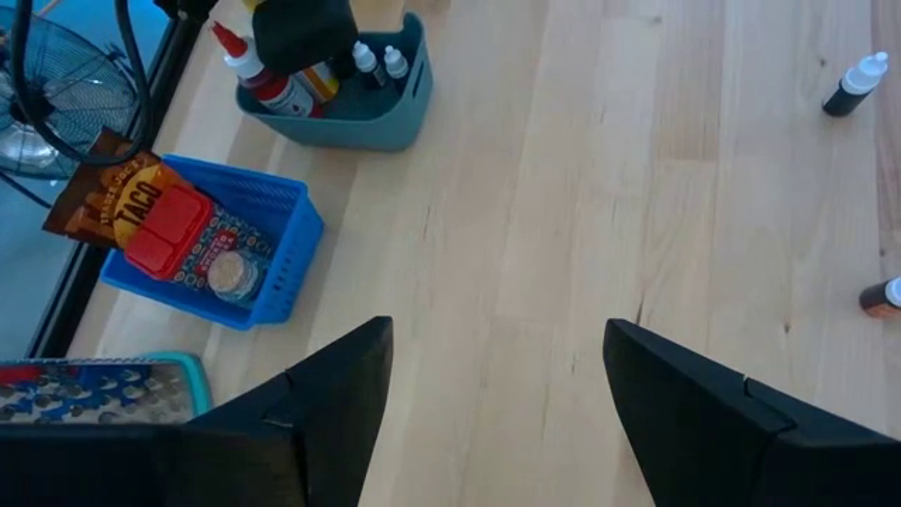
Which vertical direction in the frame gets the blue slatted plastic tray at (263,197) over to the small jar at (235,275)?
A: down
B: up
A
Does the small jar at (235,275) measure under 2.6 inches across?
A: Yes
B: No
A
